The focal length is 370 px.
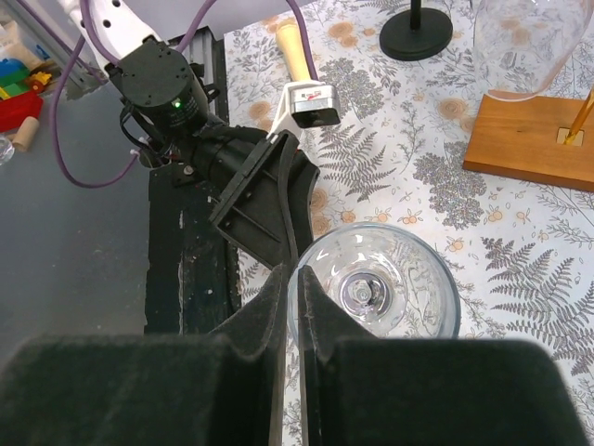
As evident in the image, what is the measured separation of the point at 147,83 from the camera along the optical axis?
28.8 cm

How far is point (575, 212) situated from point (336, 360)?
0.478 metres

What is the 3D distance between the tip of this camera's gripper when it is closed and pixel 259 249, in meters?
0.152

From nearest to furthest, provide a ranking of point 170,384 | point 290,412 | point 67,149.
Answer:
point 170,384
point 290,412
point 67,149

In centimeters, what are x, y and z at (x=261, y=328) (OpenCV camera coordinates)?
(-0.8, 2.3, 8.3)

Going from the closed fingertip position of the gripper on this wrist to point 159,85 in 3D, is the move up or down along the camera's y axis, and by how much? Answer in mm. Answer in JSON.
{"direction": "up", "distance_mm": 130}

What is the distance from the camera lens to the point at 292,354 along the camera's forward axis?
0.413 metres

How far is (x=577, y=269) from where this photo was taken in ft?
1.233

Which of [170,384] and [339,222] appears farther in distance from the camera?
[339,222]

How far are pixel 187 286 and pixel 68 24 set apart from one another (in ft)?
2.035

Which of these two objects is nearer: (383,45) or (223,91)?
(383,45)

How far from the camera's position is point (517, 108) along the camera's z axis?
460 millimetres

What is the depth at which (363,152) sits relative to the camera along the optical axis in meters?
0.518

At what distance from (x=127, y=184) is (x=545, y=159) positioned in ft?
1.999

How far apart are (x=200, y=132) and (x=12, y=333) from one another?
45.9 centimetres

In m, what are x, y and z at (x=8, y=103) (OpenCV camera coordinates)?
(-0.641, -0.274, 0.801)

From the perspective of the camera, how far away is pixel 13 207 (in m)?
0.672

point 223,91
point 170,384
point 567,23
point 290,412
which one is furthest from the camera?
point 223,91

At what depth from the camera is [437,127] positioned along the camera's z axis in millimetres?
505

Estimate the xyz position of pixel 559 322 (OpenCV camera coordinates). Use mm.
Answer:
(260, 95, 358)

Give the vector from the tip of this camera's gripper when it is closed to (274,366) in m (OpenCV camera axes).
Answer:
(-0.002, 0.003, -0.091)

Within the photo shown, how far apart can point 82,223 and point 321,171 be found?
40.8 centimetres

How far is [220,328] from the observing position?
8.7 centimetres

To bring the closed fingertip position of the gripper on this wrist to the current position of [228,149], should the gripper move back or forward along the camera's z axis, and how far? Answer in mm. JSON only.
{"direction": "forward", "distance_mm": 182}

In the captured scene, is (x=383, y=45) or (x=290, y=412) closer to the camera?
(x=290, y=412)

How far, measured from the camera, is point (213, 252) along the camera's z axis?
1.664 ft

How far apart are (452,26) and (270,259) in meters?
0.521
